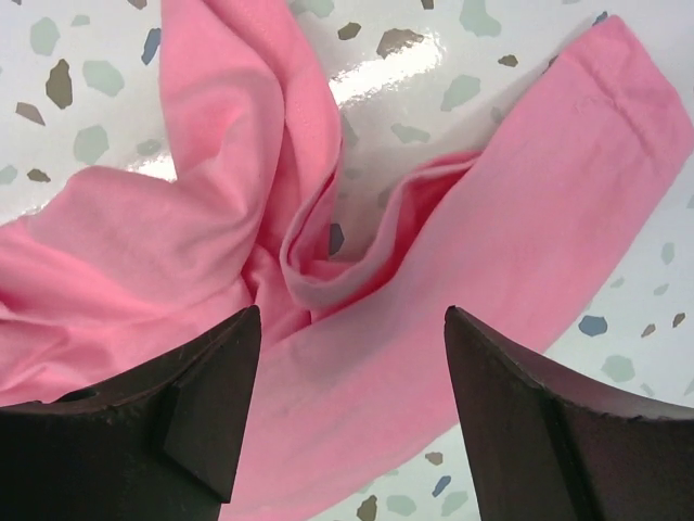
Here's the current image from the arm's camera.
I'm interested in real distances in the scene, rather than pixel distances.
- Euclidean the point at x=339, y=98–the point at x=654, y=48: 144 millimetres
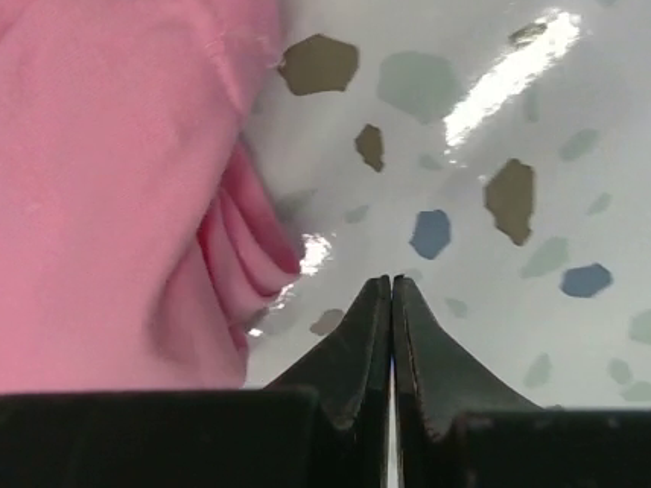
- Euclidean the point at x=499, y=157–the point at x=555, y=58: 30 millimetres
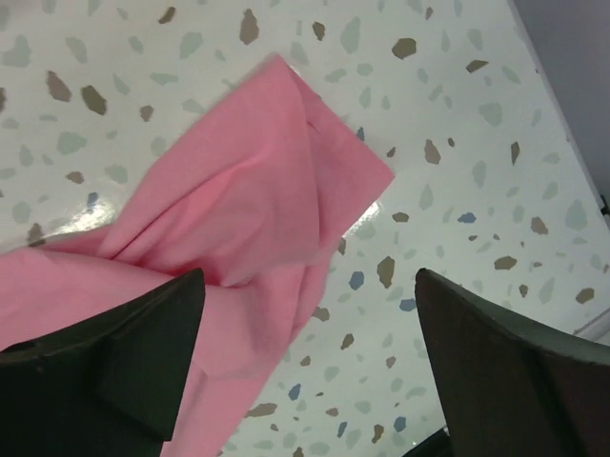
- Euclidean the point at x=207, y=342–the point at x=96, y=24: 223 millimetres
